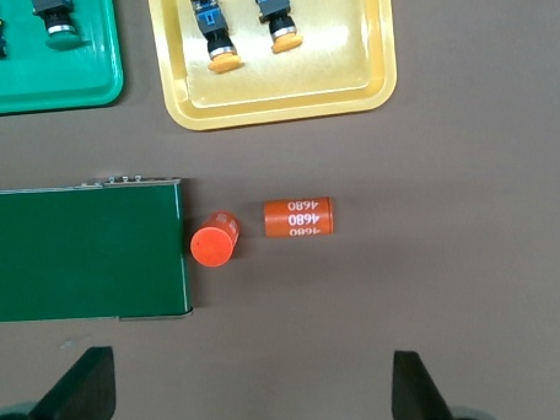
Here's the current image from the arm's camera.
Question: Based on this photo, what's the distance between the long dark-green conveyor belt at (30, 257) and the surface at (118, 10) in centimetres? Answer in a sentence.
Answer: Going straight from the long dark-green conveyor belt at (30, 257) to the surface at (118, 10) covers 29.7 centimeters.

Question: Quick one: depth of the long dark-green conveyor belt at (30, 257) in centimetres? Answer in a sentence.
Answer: The long dark-green conveyor belt at (30, 257) has a depth from the camera of 53.5 centimeters.

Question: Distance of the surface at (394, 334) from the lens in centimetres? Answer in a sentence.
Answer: The photo places the surface at (394, 334) at a depth of 62.3 centimeters.

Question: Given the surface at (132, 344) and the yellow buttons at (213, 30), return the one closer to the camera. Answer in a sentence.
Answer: Between the yellow buttons at (213, 30) and the surface at (132, 344), the nearer to the camera turns out to be the yellow buttons at (213, 30).

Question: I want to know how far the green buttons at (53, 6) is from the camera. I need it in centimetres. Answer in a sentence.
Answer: The camera is separated from the green buttons at (53, 6) by 51.1 centimeters.

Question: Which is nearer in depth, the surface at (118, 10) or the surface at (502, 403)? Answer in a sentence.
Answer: Of the two, the surface at (118, 10) and the surface at (502, 403), the one nearest the camera is the surface at (118, 10).

